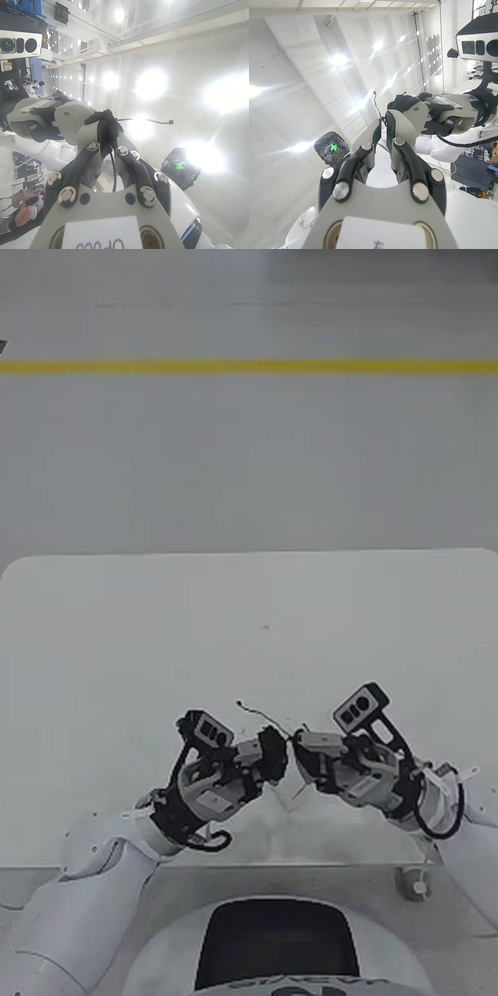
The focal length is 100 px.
point x=87, y=53 to point x=103, y=23 depth separation (m) ... 0.73
sensor-to-point x=157, y=61 distance (m) ... 4.22
lens-to-point x=108, y=143 distance (m) ... 0.12
